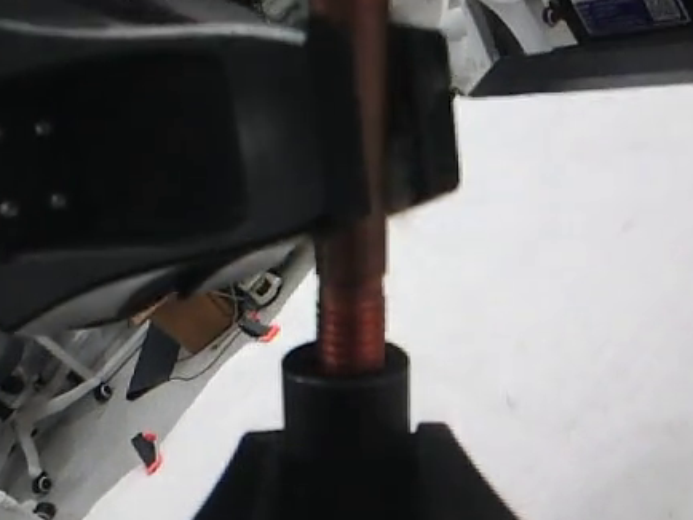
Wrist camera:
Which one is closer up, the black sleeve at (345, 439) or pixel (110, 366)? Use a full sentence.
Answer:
Of pixel (110, 366) and the black sleeve at (345, 439), the one nearer the lens is the black sleeve at (345, 439).
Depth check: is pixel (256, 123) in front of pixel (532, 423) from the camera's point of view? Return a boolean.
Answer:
True
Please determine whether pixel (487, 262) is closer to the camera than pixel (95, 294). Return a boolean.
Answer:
False
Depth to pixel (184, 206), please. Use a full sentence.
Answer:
The range from the camera to pixel (184, 206) is 0.112 m.
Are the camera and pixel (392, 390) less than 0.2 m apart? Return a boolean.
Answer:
True
